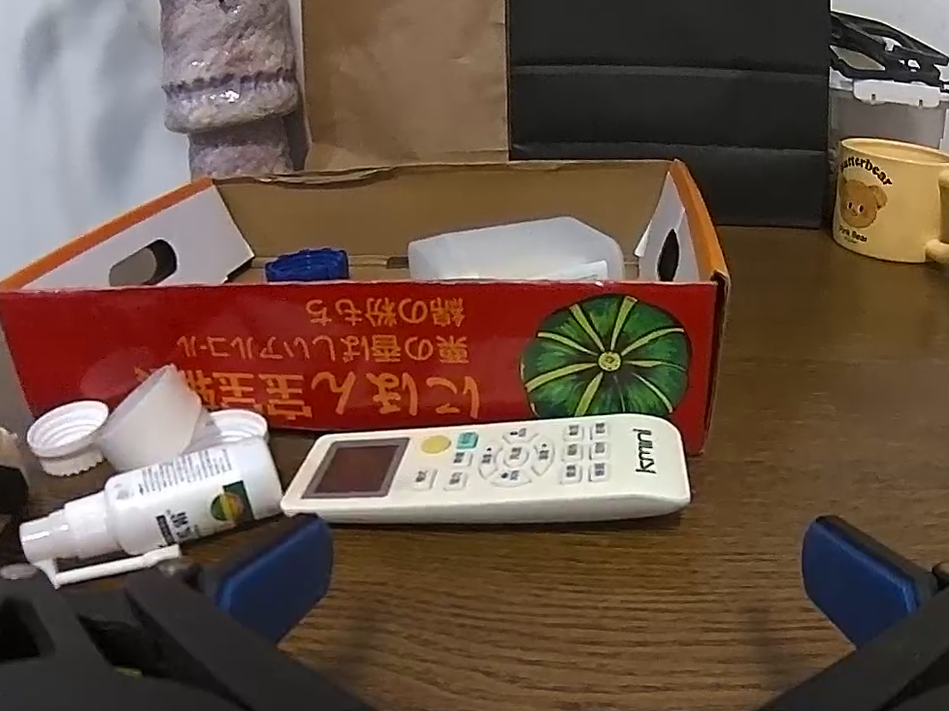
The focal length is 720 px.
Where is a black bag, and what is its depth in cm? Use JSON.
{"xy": [666, 10], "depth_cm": 50.6}
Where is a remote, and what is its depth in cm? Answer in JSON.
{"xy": [491, 461], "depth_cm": 23.1}
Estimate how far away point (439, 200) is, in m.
0.455
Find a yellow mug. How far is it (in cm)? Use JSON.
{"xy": [899, 213], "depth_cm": 46.6}
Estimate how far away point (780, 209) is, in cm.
55.3
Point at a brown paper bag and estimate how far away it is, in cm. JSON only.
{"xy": [404, 39], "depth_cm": 57.4}
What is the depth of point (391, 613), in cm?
19.4
